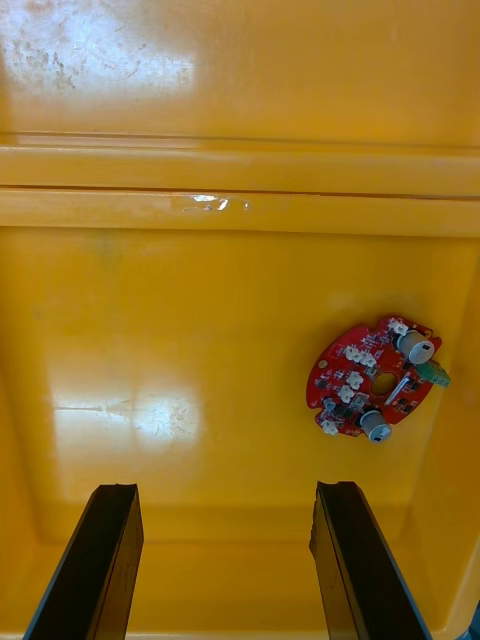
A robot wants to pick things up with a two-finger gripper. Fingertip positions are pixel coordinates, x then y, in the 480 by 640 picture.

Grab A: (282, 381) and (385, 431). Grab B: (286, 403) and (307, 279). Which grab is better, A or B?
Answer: A

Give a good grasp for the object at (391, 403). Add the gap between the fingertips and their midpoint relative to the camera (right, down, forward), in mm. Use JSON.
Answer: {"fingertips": [[326, 326], [434, 388]], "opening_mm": 90, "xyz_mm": [98, 31, 252]}

